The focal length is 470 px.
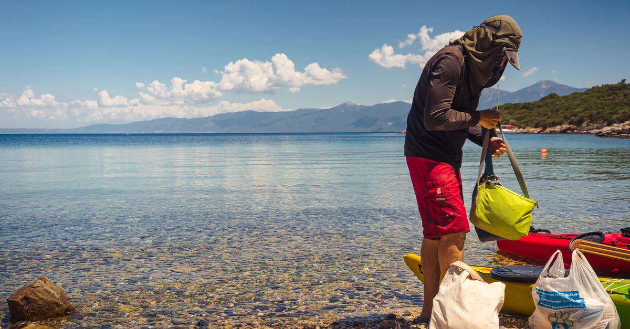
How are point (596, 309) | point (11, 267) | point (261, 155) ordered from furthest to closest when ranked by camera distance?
point (261, 155), point (11, 267), point (596, 309)

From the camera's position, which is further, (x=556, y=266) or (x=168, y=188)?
(x=168, y=188)

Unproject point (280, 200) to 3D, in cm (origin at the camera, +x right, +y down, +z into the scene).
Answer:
(-98, 104, 1347)

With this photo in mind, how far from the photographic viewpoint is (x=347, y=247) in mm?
7910

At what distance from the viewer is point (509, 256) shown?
716 centimetres

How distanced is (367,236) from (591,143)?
50882 millimetres

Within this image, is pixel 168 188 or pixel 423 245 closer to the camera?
pixel 423 245

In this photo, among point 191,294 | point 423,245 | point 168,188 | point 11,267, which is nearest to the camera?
point 423,245

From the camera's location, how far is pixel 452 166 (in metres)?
3.69

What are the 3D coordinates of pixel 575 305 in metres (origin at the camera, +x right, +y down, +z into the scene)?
(1.85, 1.00, 3.34)

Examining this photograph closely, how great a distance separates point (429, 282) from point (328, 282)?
2307mm

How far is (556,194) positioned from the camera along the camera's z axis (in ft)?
44.4

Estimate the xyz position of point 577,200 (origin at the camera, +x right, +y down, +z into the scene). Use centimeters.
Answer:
(688, 95, 1232)

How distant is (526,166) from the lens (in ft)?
82.4

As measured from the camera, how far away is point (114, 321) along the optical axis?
489 cm

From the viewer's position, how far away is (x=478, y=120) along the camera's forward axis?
355 cm

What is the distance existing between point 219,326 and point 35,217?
8.43 m

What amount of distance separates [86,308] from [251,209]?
6.94m

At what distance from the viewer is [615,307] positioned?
11.3 ft

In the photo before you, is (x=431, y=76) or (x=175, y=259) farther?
(x=175, y=259)

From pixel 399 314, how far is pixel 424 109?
2.47 m

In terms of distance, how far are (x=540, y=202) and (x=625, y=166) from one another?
541 inches

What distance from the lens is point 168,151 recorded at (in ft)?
172
